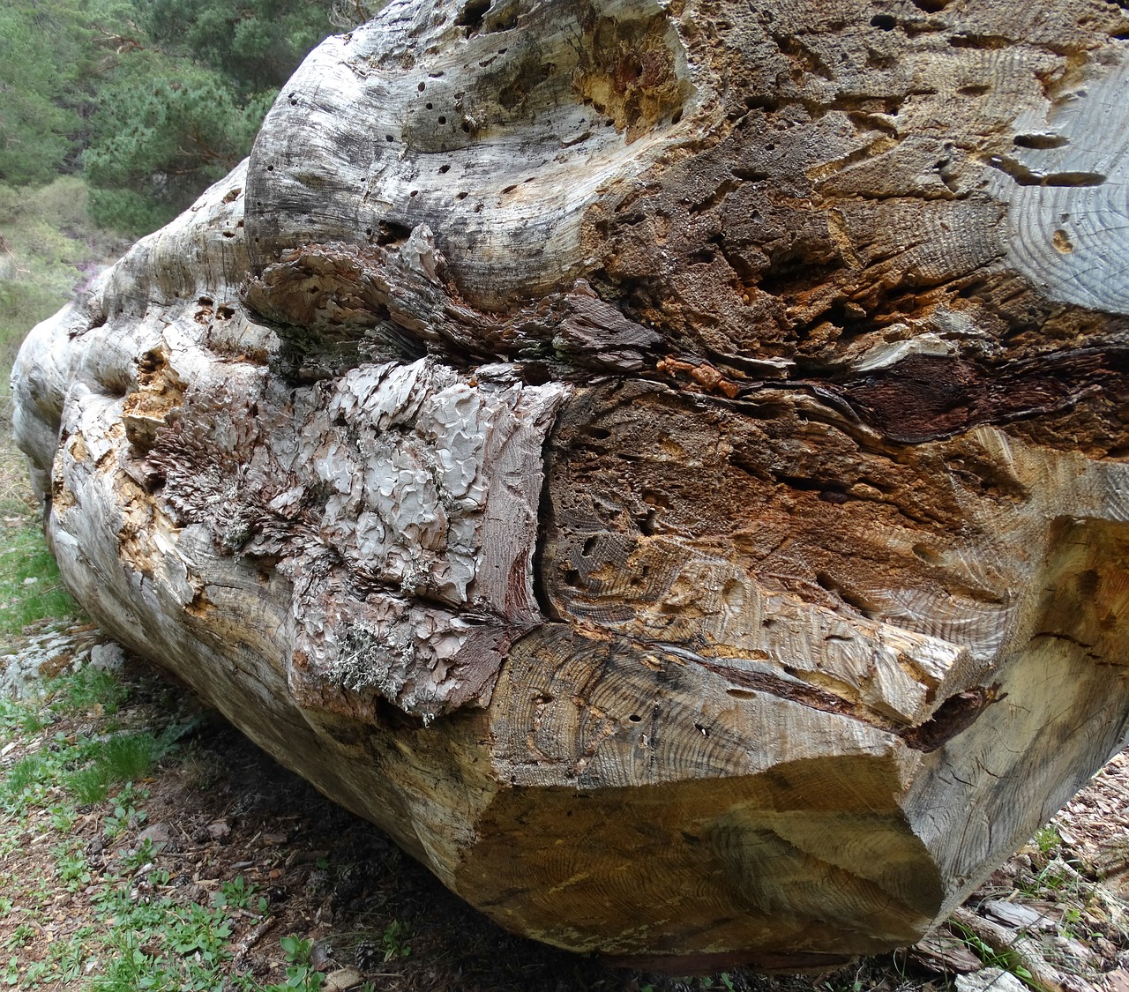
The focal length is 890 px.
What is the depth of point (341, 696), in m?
0.809
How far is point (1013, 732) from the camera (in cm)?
74.2
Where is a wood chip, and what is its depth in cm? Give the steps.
Position in the image: (945, 954)
Edges: (914, 946), (981, 965)
Size in pixels = √((981 - 914)² + (965 - 946)²) = 70 px
True size ≈ 8.0 cm
Depth = focal length × true size / size in pixels = 890 × 8.0 / 70 = 101.7 cm
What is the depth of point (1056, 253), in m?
0.628
